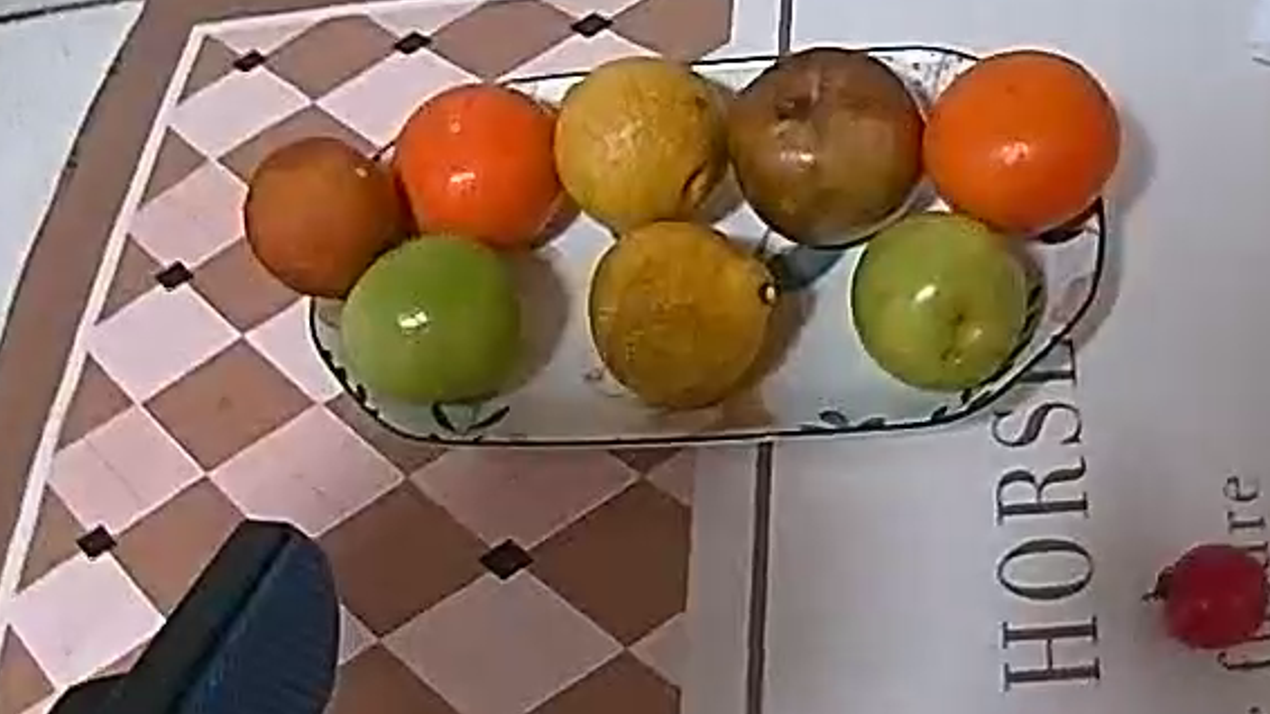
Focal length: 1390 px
The side of the image the plate at column 813, row 385 must move toward to reach the orange at column 1026, row 131 is the right.
The orange at column 1026, row 131 is the target; the vertical direction the green apple at column 939, row 304 needs to travel in the image is up.
For the plate at column 813, row 385 versus the orange at column 1026, row 131 in the camera frame, the vertical direction is down.
